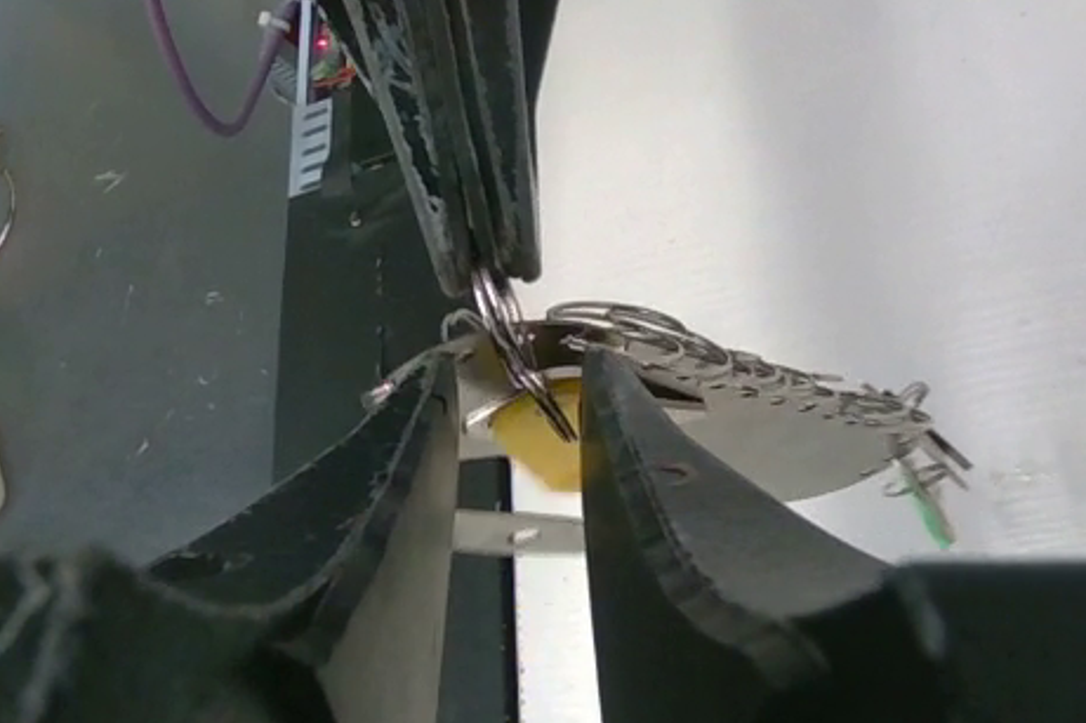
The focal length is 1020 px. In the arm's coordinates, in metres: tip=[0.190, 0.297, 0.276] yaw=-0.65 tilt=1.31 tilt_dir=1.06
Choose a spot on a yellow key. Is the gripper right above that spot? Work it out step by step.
Yellow key: at (531, 422)
Where the gripper would land: (869, 554)
Offset right in the image ≈ -0.011 m
Offset up in the image ≈ 0.000 m
Image right, in the arm's axes = (cos(yaw), sin(yaw)) = (cos(-0.65), sin(-0.65)) = (0.796, -0.605)
Image up, in the arm's axes = (-sin(yaw), cos(yaw)) = (0.605, 0.796)
Move = offset right × image right + offset up × image up = -0.011 × (0.796, -0.605) + 0.000 × (0.605, 0.796) = (-0.009, 0.007) m
Goal = tip + move = (0.190, 0.297) + (-0.009, 0.007) = (0.181, 0.304) m
Distance to move = √((-0.009)² + 0.007²) = 0.011 m
Lined up (within 0.02 m)? 0.011 < 0.02, so yes
